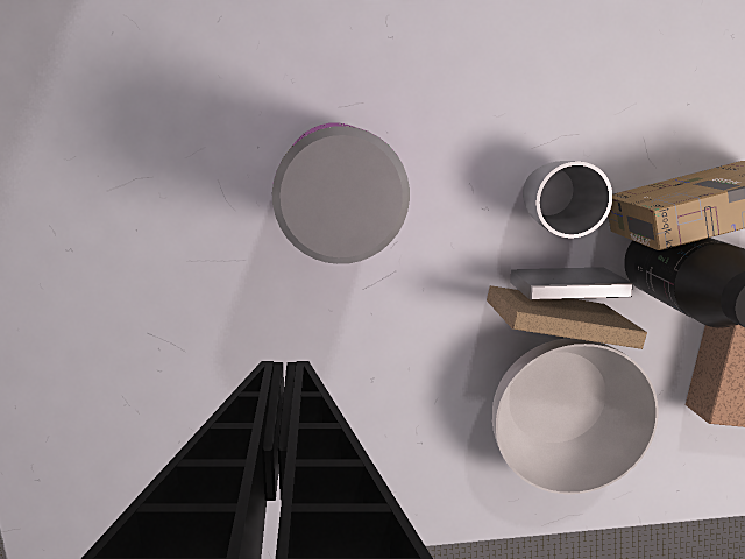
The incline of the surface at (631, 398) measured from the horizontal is 60°.
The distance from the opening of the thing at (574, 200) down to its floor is 4.4 cm.
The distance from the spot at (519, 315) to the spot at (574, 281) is 5.1 cm.
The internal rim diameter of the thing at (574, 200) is 4.1 cm.
